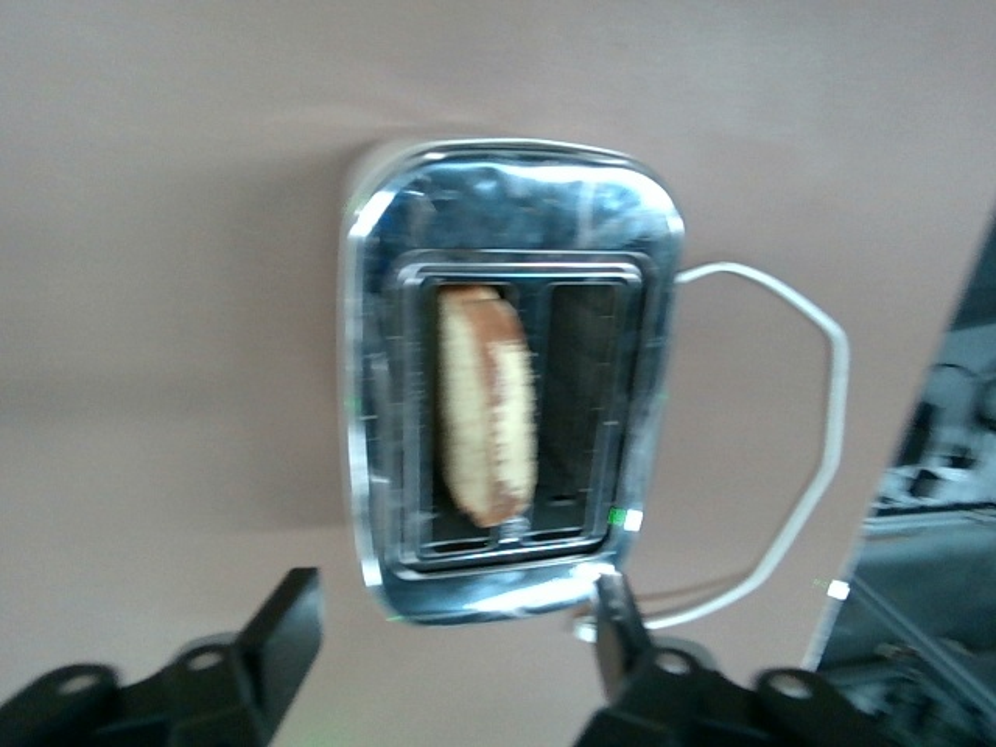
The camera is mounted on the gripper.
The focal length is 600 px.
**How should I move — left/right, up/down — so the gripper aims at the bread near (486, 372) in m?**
0.005 right; 0.051 up

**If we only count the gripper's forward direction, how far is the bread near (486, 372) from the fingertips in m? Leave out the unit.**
0.094

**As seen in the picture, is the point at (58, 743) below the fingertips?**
yes

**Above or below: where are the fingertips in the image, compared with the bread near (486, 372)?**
below

